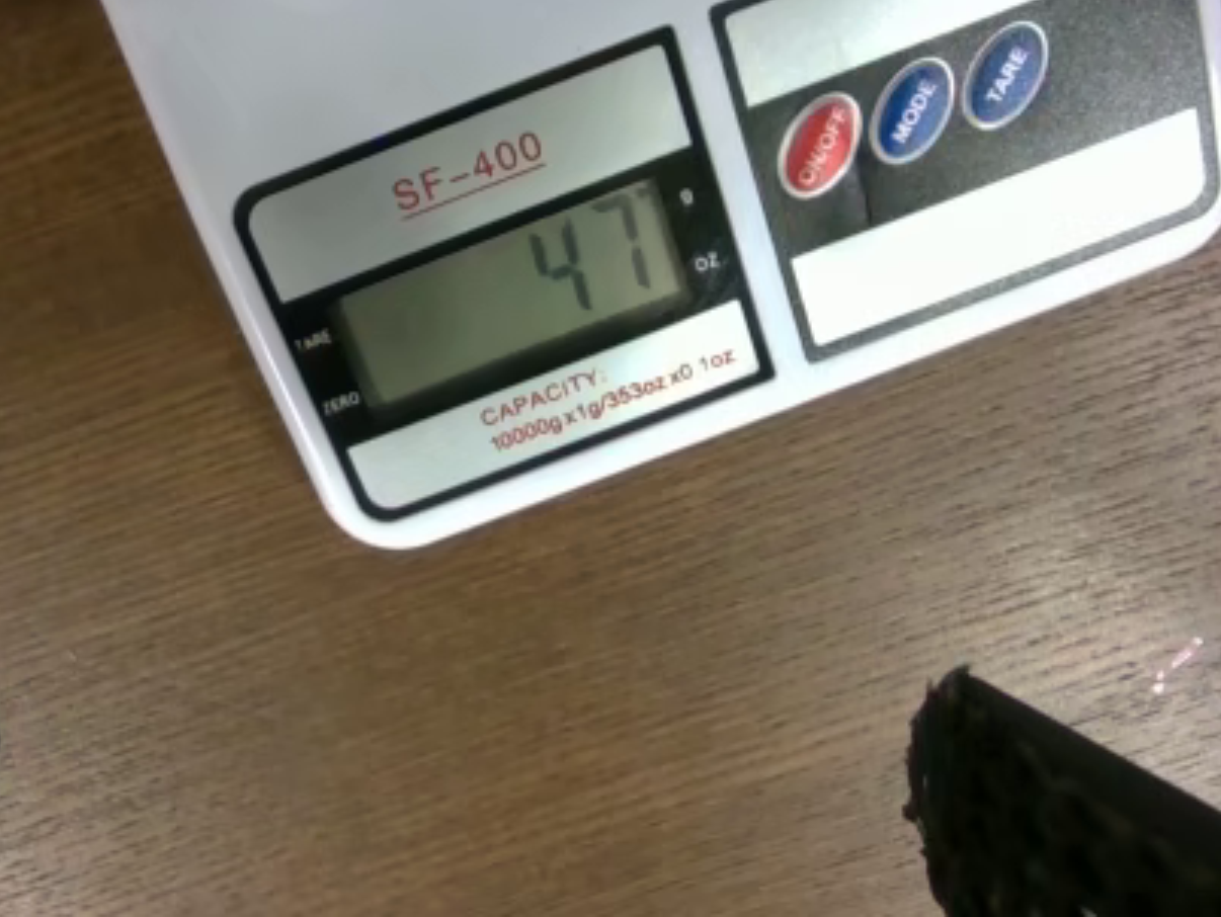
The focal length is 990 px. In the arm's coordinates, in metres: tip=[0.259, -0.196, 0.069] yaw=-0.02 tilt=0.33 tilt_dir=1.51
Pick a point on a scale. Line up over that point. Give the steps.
Scale: at (666, 113)
Where the gripper would land: (458, 532)
Gap right in the picture: about 0.031 m
Gap up in the picture: about 0.066 m
Picture right, in the arm's axes = (cos(yaw), sin(yaw)) = (cos(-0.02), sin(-0.02)) = (1.000, -0.020)
Picture up, in the arm's axes = (-sin(yaw), cos(yaw)) = (0.020, 1.000)
Move = gap right * picture right + gap up * picture up = 0.031 * (1.000, -0.020) + 0.066 * (0.020, 1.000) = (0.032, 0.065) m
Goal = tip + move = (0.259, -0.196) + (0.032, 0.065) = (0.291, -0.131) m
Length of the move = sqrt(0.032^2 + 0.065^2) = 0.072 m
Lined up to begin with (within 0.02 m)? 0.072 >= 0.02, so no
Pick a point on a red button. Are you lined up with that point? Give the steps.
Red button: at (821, 138)
Where the gripper would land: (458, 532)
Gap right in the picture: about 0.054 m
Gap up in the picture: about 0.062 m
Picture right, in the arm's axes = (cos(yaw), sin(yaw)) = (cos(-0.02), sin(-0.02)) = (1.000, -0.020)
Picture up, in the arm's axes = (-sin(yaw), cos(yaw)) = (0.020, 1.000)
Move = gap right * picture right + gap up * picture up = 0.054 * (1.000, -0.020) + 0.062 * (0.020, 1.000) = (0.055, 0.061) m
Goal = tip + move = (0.259, -0.196) + (0.055, 0.061) = (0.314, -0.135) m
Length of the move = sqrt(0.055^2 + 0.061^2) = 0.082 m
Lined up (within 0.02 m)? 0.082 >= 0.02, so no
